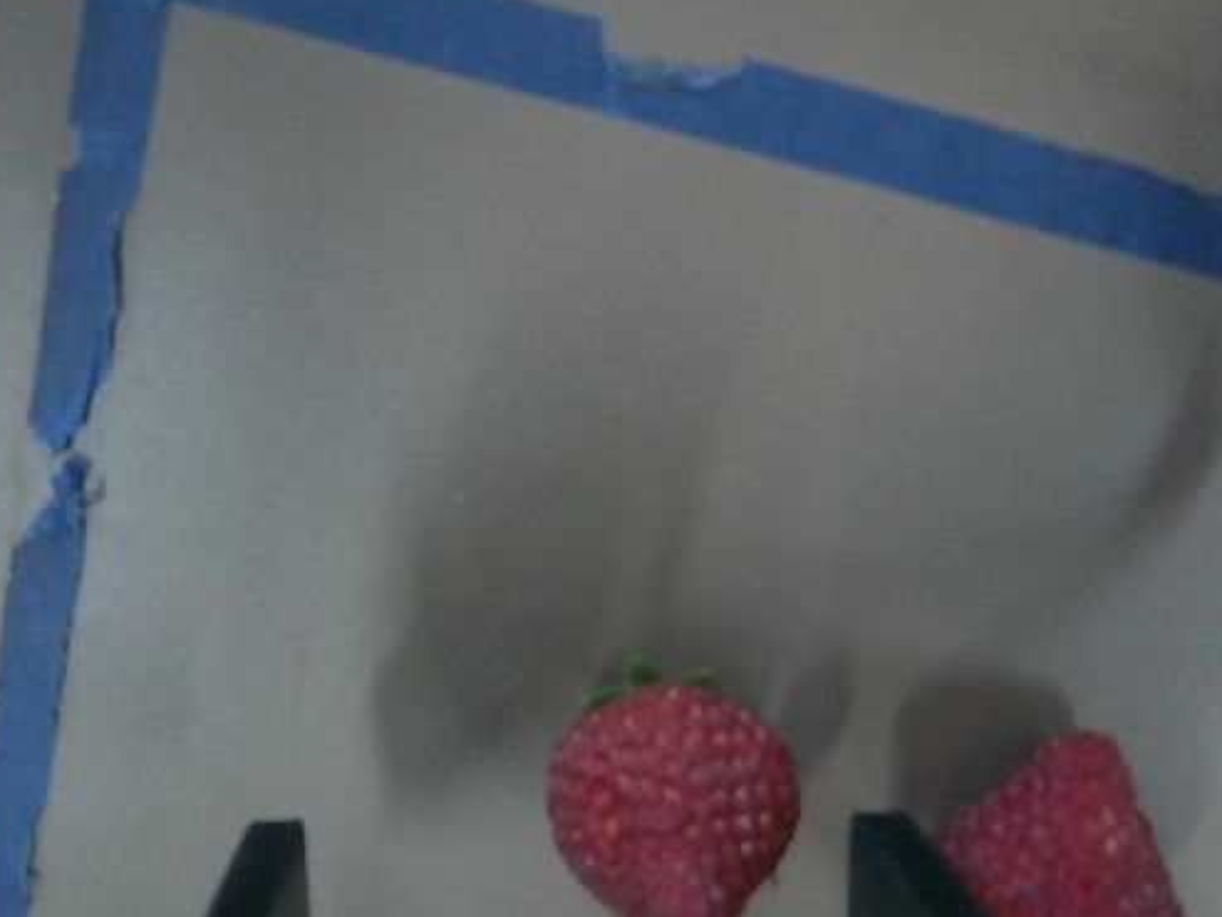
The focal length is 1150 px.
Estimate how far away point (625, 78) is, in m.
0.132
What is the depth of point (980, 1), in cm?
12.7
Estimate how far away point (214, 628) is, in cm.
15.8
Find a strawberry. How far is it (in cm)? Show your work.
Location: (672, 789)
Endpoints: (571, 730), (766, 876)
Apparent size = √((766 - 571)² + (876 - 730)²) = 244 px
True size ≈ 2.8 cm
Distance = focal length × true size / apparent size = 1150 × 2.8 / 244 = 13.2 cm
